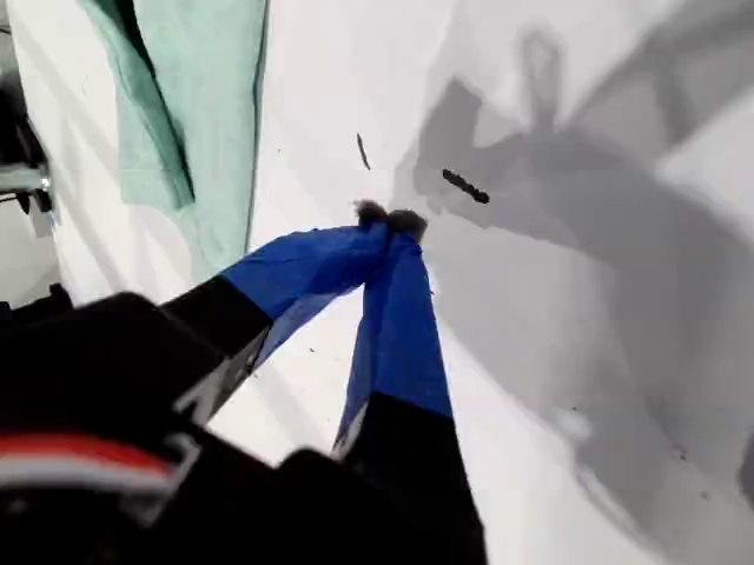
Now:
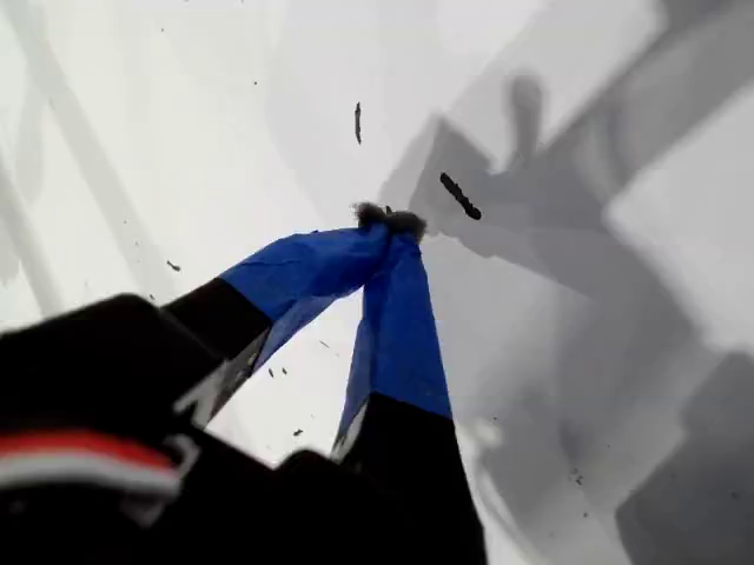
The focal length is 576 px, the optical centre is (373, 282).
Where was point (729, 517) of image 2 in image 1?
out of view
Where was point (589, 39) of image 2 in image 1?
out of view
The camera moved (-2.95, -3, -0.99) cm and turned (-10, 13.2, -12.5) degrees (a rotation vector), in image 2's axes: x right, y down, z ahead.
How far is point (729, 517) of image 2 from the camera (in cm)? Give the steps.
Match in image 1: out of view, so can't triangulate
Depth ≈ 13.9 cm
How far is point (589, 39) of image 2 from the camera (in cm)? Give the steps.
Match in image 1: out of view, so can't triangulate
Depth ≈ 13.0 cm
